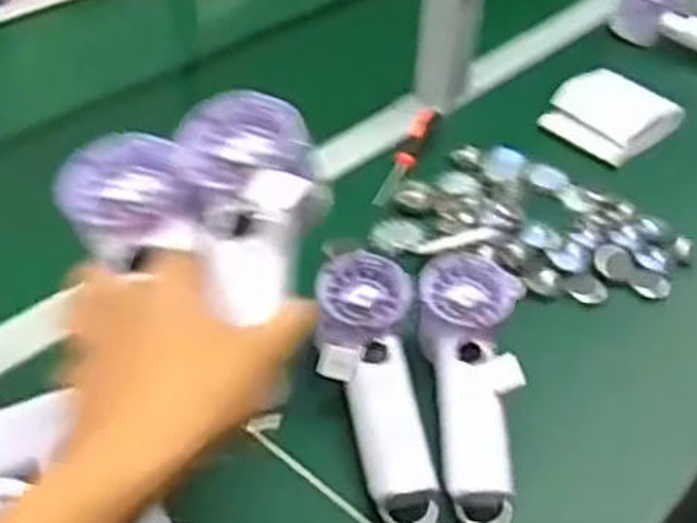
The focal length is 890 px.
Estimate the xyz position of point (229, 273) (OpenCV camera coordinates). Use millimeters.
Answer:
(-60, 6, 470)

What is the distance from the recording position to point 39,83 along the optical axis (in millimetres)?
1056

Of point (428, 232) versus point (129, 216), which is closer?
point (129, 216)

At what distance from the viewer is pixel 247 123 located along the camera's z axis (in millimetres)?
493

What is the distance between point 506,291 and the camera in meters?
0.62

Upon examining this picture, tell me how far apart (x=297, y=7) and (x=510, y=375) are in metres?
0.71

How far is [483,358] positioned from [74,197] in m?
0.28

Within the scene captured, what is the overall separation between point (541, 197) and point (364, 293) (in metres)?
0.24

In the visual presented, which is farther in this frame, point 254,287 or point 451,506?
point 451,506

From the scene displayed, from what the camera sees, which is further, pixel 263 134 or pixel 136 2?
pixel 136 2

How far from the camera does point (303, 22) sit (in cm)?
114.1

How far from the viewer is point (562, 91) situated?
35.51 inches

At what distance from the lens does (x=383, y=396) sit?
587 millimetres

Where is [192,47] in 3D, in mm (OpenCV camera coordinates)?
(-190, -264, 1120)

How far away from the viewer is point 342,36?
1.13 m

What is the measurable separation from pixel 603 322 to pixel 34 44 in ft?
2.36

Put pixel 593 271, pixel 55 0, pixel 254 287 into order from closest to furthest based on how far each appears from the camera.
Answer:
pixel 254 287 → pixel 593 271 → pixel 55 0

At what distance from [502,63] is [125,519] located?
73.8cm

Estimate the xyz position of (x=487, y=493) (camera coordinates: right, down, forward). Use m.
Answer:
(0.087, 0.143, 0.550)

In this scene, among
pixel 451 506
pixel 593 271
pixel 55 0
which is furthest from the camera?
pixel 55 0

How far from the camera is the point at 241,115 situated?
493mm

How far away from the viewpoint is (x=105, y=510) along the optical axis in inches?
13.09

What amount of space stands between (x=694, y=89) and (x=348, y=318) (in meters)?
0.59
